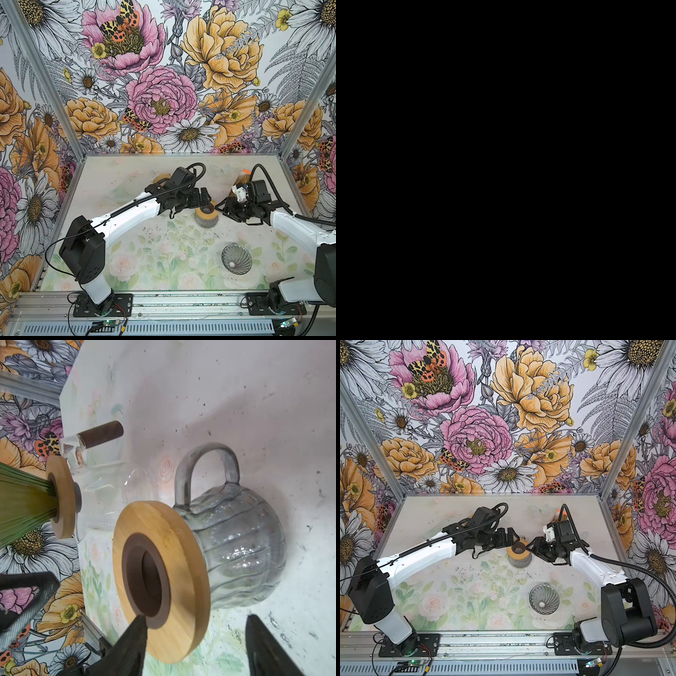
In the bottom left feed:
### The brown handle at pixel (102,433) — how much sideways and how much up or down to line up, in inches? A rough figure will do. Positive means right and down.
[-5, -3]

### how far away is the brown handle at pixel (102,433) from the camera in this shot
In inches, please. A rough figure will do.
10

